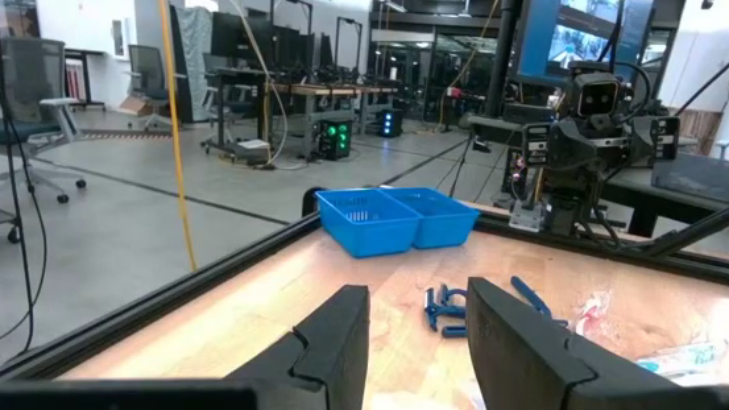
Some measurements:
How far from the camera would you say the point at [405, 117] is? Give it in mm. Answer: 5193 mm.
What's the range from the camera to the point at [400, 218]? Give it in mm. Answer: 650 mm.
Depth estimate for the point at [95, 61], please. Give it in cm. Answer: 498.7 cm.
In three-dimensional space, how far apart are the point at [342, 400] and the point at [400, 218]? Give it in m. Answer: 0.585 m.
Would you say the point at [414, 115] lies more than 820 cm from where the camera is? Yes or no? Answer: No.
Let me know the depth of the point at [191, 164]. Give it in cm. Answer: 408.6 cm.
